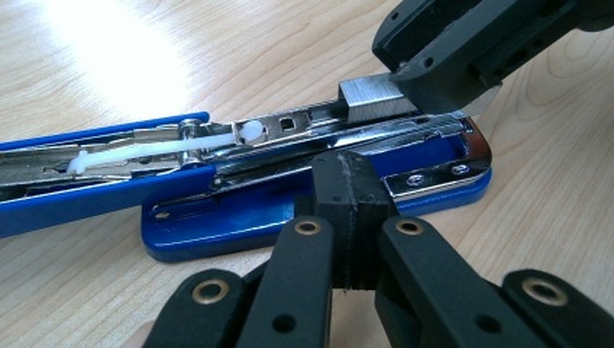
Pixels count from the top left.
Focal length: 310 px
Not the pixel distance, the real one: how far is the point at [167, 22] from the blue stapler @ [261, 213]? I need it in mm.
155 millimeters
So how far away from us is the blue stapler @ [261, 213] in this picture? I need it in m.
0.108 meters
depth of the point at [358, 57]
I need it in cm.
17.5 centimeters
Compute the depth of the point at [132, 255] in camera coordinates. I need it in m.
0.109 meters
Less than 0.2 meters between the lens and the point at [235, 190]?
yes
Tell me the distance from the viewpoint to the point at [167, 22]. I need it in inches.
7.6 inches
